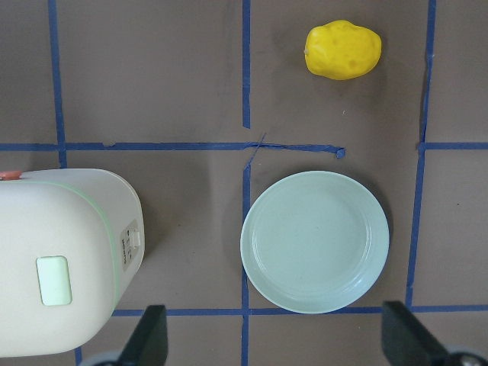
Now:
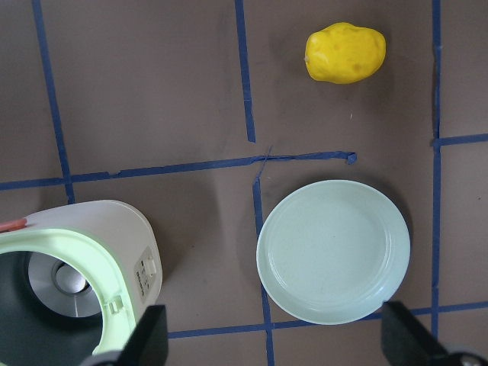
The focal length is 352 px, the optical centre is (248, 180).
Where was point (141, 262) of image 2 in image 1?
[127, 232]
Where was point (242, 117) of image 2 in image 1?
[239, 103]
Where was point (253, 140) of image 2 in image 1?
[248, 126]
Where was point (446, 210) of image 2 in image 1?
[426, 212]
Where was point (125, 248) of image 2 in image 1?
[114, 212]
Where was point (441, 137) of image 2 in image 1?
[426, 141]
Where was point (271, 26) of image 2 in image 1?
[276, 18]
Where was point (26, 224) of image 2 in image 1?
[20, 177]
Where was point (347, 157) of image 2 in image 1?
[336, 151]
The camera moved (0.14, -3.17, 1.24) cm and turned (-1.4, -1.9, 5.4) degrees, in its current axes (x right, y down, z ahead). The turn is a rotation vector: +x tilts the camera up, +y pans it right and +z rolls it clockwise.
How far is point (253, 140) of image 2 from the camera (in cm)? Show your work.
In image 1: (248, 126)
Lens distortion: small
With the camera's turn undone = (248, 126) rotated by (1.4, 1.9, -5.4) degrees = (254, 117)
Parallax in y = 117 - 140 = -23 px
Pixels from centre = 117 - 180 = -63 px
Depth = (focal length * move down - pixels from centre * move ahead) / parallax = (352 * (-3.17) - (-63) * 1.24) / (-23) = (-1115.84 - (-78.12)) / (-23) = -1037.72 / (-23) = 45.1 cm
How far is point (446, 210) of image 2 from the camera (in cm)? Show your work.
In image 1: (426, 212)
Lens distortion: small
With the camera's turn undone = (426, 212) rotated by (1.4, 1.9, -5.4) degrees = (443, 186)
Parallax in y = 186 - 210 = -24 px
Pixels from centre = 186 - 180 = 6 px
Depth = (focal length * move down - pixels from centre * move ahead) / parallax = (352 * (-3.17) - 6 * 1.24) / (-24) = (-1115.84 - 7.44) / (-24) = -1123.28 / (-24) = 46.8 cm
